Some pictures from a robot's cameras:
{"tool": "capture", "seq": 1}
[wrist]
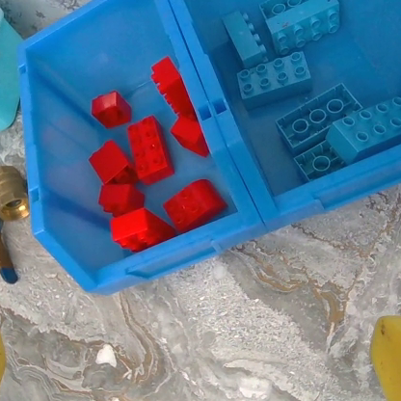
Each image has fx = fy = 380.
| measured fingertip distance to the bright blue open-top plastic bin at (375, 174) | 214 mm |
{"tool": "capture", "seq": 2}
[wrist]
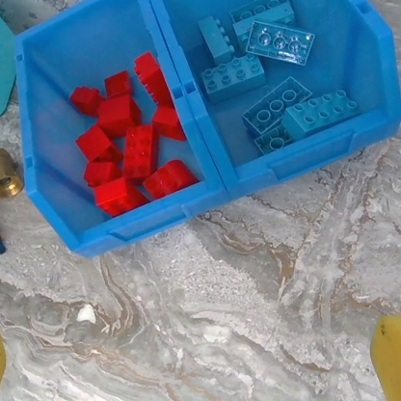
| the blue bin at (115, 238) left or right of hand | Left |
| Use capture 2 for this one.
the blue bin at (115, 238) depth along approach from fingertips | 227 mm |
